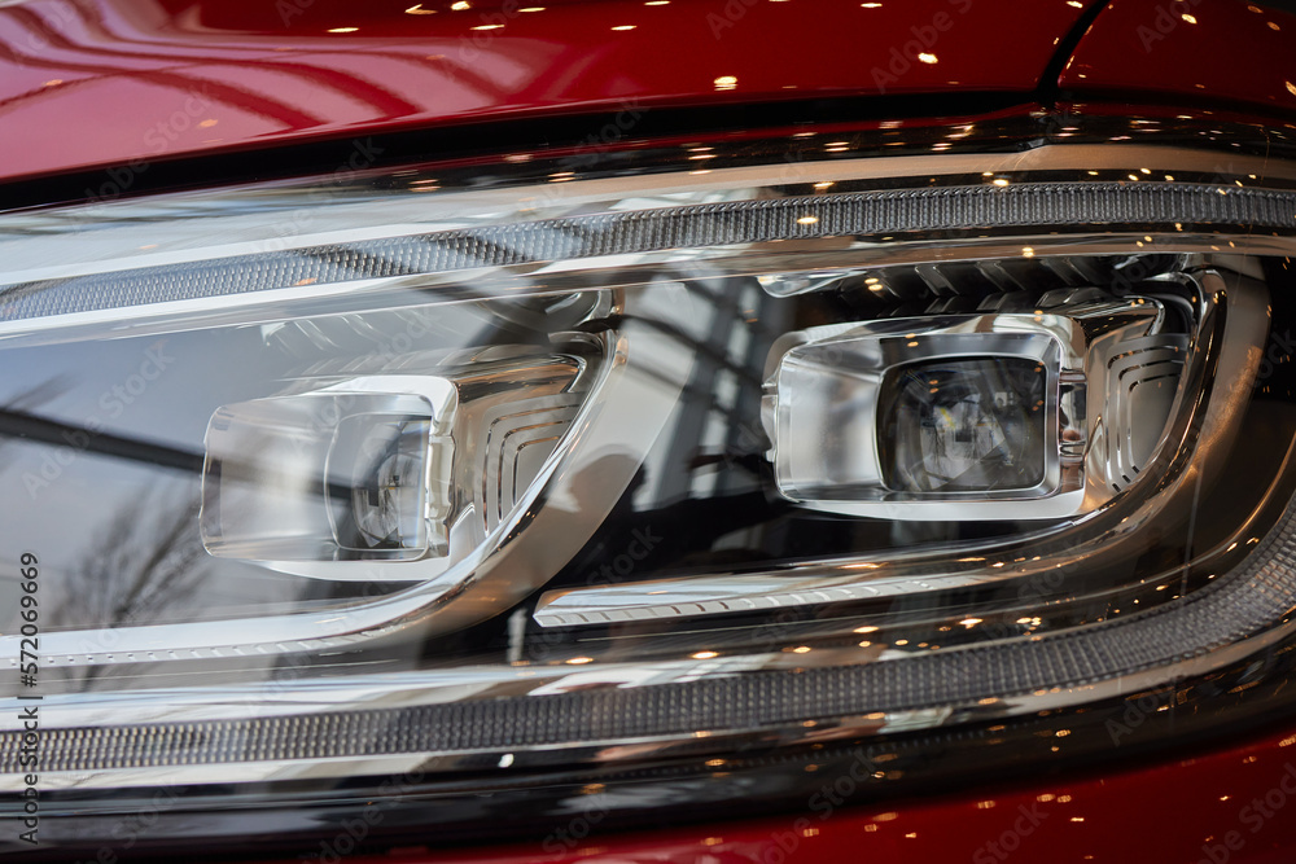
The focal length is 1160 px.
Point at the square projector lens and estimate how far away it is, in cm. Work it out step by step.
Pixel: (963, 425)
Edge pixels: (878, 435), (1043, 416)
Size in the image = sqrt((1043 - 878)^2 + (435 - 416)^2) = 166 px
Actual size ≈ 4.8 cm
Depth = focal length * actual size / size in the image = 1160 * 4.8 / 166 = 33.5 cm
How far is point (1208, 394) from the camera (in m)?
0.33
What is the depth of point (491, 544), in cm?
33.5
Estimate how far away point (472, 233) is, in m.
0.33
